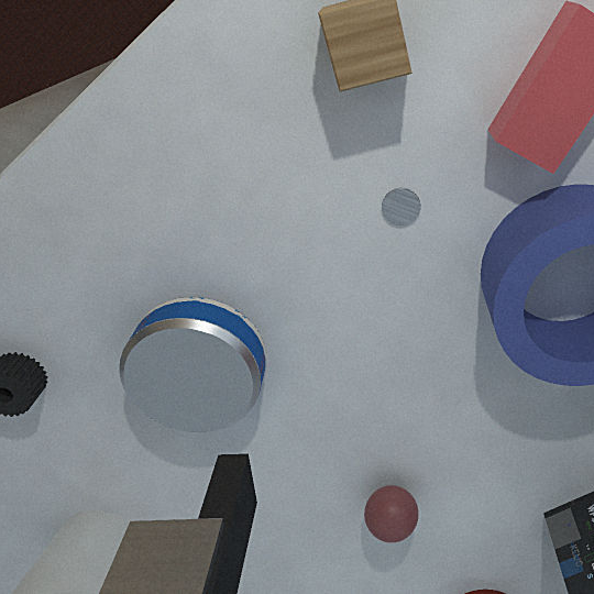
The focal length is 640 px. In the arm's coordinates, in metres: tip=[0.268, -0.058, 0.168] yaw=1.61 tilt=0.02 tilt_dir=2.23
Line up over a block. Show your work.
Block: pixel (364, 42)
Going straight down, the gripper lands at: (398, 137)
Offset right in the image ≈ -0.016 m
Offset up in the image ≈ 0.055 m
Image right, in the arm's axes = (cos(yaw), sin(yaw)) = (cos(1.61), sin(1.61)) = (-0.039, 0.999)
Image up, in the arm's axes = (-sin(yaw), cos(yaw)) = (-0.999, -0.039)
Move = offset right * image right + offset up * image up = -0.016 * (-0.039, 0.999) + 0.055 * (-0.999, -0.039) = (-0.054, -0.018) m
Goal = tip + move = (0.268, -0.058) + (-0.054, -0.018) = (0.214, -0.076) m
Length of the move = sqrt((-0.054)^2 + (-0.018)^2) = 0.057 m
Lined up before moving (within 0.02 m)? 0.057 >= 0.02, so no
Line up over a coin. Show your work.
Coin: pixel (400, 206)
Going straight down, the gripper lands at: (398, 137)
Offset right in the image ≈ 0.000 m
Offset up in the image ≈ -0.040 m
Image right, in the arm's axes = (cos(yaw), sin(yaw)) = (cos(1.61), sin(1.61)) = (-0.039, 0.999)
Image up, in the arm's axes = (-sin(yaw), cos(yaw)) = (-0.999, -0.039)
Move = offset right * image right + offset up * image up = 0.000 * (-0.039, 0.999) + (-0.040) * (-0.999, -0.039) = (0.040, 0.002) m
Goal = tip + move = (0.268, -0.058) + (0.040, 0.002) = (0.308, -0.056) m
Length of the move = sqrt(0.040^2 + 0.002^2) = 0.040 m
Lined up before moving (within 0.02 m)? 0.040 >= 0.02, so no
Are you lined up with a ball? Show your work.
Ball: pixel (391, 514)
Going straight down, the gripper lands at: (398, 137)
Offset right in the image ≈ -0.011 m
Offset up in the image ≈ -0.257 m
Image right, in the arm's axes = (cos(yaw), sin(yaw)) = (cos(1.61), sin(1.61)) = (-0.039, 0.999)
Image up, in the arm's axes = (-sin(yaw), cos(yaw)) = (-0.999, -0.039)
Move = offset right * image right + offset up * image up = -0.011 * (-0.039, 0.999) + (-0.257) * (-0.999, -0.039) = (0.257, -0.001) m
Goal = tip + move = (0.268, -0.058) + (0.257, -0.001) = (0.525, -0.059) m
Length of the move = sqrt(0.257^2 + (-0.001)^2) = 0.257 m
Lined up (within 0.02 m)? 0.257 >= 0.02, so no
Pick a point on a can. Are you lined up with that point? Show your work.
Can: pixel (194, 364)
Going straight down, the gripper lands at: (398, 137)
Offset right in the image ≈ -0.126 m
Offset up in the image ≈ -0.123 m
Image right, in the arm's axes = (cos(yaw), sin(yaw)) = (cos(1.61), sin(1.61)) = (-0.039, 0.999)
Image up, in the arm's axes = (-sin(yaw), cos(yaw)) = (-0.999, -0.039)
Move = offset right * image right + offset up * image up = -0.126 * (-0.039, 0.999) + (-0.123) * (-0.999, -0.039) = (0.128, -0.121) m
Goal = tip + move = (0.268, -0.058) + (0.128, -0.121) = (0.396, -0.179) m
Length of the move = sqrt(0.128^2 + (-0.121)^2) = 0.176 m
Lined up (within 0.02 m)? 0.176 >= 0.02, so no
